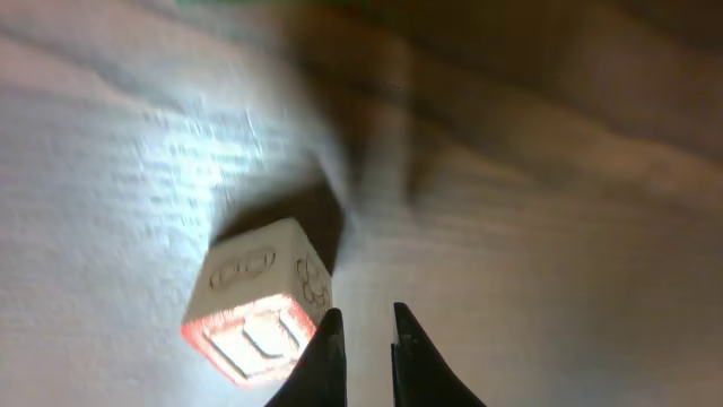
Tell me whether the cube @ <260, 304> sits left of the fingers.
Yes.
